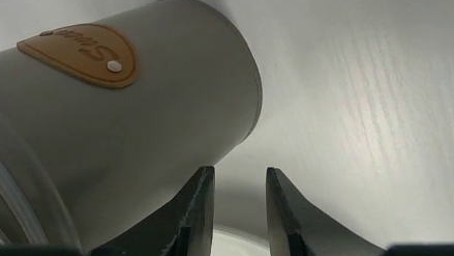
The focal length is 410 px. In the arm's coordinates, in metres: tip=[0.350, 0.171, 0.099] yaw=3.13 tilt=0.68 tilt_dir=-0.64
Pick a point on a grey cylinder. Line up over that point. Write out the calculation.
Grey cylinder: at (10, 132)
Spot straight below the gripper: (330, 94)
Gap right in the picture ~ -0.057 m
Gap up in the picture ~ 0.024 m, after correcting for the viewing angle (in raw pixels, the point is below the landing spot)
Picture right, in the arm's axes = (cos(yaw), sin(yaw)) = (cos(3.13), sin(3.13)) = (-1.000, 0.012)
Picture up, in the arm's axes = (-sin(yaw), cos(yaw)) = (-0.012, -1.000)
Move = gap right * picture right + gap up * picture up = -0.057 * (-1.000, 0.012) + 0.024 * (-0.012, -1.000) = (0.057, -0.025) m
Goal = tip + move = (0.350, 0.171) + (0.057, -0.025) = (0.407, 0.146) m
Length of the move = sqrt(0.057**2 + (-0.025)**2) = 0.062 m
Lined up before moving (within 0.02 m)? 0.062 >= 0.02, so no
